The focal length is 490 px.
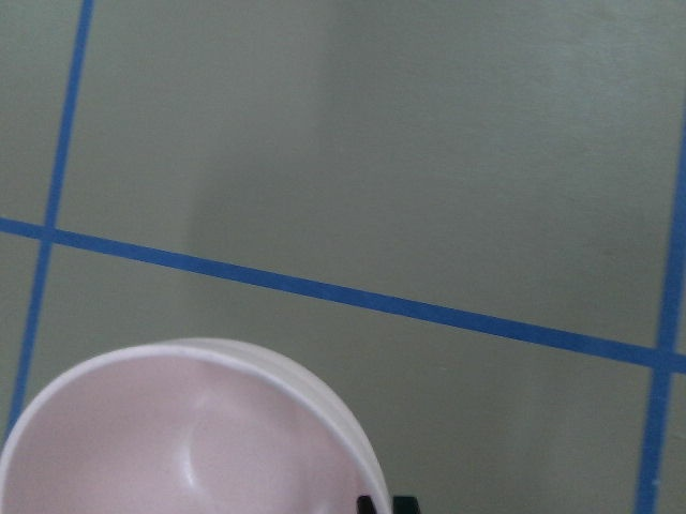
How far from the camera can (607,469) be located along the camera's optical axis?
0.879 feet

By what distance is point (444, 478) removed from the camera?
28.6 cm

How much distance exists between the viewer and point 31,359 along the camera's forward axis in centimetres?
34.9

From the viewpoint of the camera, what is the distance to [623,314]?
0.887 feet

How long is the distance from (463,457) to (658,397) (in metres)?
0.110

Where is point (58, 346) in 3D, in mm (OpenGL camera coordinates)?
(-199, -64, -345)

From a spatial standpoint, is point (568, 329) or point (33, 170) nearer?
point (568, 329)

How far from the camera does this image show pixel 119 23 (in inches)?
13.70

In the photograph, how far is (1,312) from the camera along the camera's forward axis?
1.170ft

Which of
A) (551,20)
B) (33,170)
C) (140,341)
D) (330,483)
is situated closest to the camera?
(330,483)

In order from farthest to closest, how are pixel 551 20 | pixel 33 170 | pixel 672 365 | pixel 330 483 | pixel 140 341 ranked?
pixel 33 170 → pixel 140 341 → pixel 551 20 → pixel 672 365 → pixel 330 483

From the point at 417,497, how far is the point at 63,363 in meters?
0.253

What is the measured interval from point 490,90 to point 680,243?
134 mm

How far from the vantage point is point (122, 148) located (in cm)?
34.2

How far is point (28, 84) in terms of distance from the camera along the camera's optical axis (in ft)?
1.186

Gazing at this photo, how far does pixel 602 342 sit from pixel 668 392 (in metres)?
0.041

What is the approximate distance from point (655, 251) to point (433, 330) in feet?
0.419

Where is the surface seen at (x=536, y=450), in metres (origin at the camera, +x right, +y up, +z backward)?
(0.108, -0.109, -0.276)

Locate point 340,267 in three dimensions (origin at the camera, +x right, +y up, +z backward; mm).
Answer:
(-2, -7, -305)

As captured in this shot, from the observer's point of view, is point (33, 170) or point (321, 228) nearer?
point (321, 228)

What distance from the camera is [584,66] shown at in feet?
0.923

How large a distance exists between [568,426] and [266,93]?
0.270 meters

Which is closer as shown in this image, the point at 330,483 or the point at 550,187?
the point at 330,483
